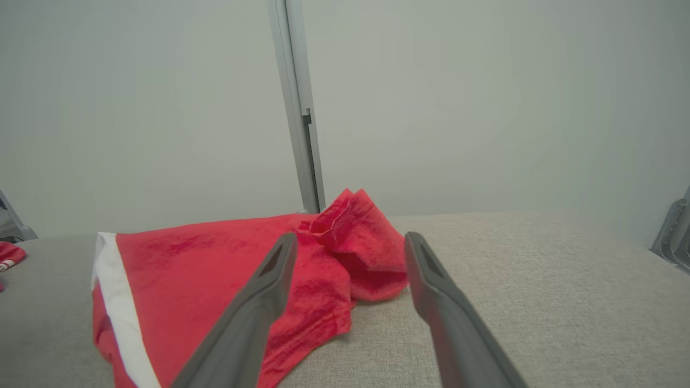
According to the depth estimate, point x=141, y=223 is 80 cm from the camera.
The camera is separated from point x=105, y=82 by 62 cm.
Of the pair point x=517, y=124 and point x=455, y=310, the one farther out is point x=517, y=124.
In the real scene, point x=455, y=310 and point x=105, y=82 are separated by 89 cm, point to point.
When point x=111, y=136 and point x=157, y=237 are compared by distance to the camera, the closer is point x=157, y=237.
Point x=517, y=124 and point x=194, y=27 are 75 cm apart.
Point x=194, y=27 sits 56 cm from the camera.
